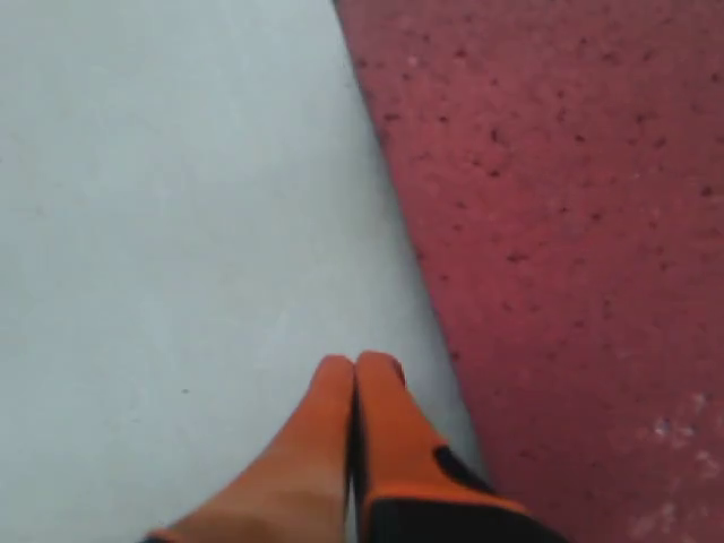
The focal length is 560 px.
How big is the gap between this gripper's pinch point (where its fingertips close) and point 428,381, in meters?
0.036

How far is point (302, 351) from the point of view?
0.153m

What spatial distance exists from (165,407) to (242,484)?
98 millimetres

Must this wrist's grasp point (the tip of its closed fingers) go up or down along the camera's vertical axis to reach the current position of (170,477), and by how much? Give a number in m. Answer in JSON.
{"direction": "down", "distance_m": 0.034}

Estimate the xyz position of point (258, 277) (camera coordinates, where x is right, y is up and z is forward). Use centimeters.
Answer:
(-2.8, -0.8, 15.1)

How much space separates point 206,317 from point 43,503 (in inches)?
2.93

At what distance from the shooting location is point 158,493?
16.1cm

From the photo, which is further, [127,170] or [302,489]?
[127,170]

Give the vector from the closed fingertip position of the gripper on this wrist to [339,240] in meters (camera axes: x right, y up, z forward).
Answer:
(-0.005, 0.034, 0.028)

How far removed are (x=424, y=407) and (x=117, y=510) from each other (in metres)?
0.094

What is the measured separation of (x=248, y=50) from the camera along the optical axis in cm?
14.5

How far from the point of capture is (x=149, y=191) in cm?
15.0

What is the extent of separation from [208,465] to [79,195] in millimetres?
83

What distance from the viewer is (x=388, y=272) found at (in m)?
0.148

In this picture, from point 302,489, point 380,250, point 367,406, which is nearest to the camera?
point 302,489

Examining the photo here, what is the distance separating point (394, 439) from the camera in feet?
0.271

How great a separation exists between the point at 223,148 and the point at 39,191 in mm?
52

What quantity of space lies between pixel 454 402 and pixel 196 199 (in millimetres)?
88

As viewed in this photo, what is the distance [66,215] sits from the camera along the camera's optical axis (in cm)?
15.2

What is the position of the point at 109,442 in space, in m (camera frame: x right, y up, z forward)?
(-0.071, -0.056, 0.159)

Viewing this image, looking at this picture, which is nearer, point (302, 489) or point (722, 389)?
point (302, 489)

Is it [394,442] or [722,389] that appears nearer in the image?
[394,442]

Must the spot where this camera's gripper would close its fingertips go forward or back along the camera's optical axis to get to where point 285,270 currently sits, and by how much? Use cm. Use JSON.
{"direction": "forward", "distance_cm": 3.0}

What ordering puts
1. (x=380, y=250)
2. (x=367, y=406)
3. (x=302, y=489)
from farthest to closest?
(x=380, y=250) > (x=367, y=406) > (x=302, y=489)

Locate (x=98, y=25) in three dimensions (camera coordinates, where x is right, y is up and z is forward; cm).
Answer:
(-6.9, 5.8, 14.8)

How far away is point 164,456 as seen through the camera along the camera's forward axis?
160 millimetres

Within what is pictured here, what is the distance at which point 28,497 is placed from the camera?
162 millimetres
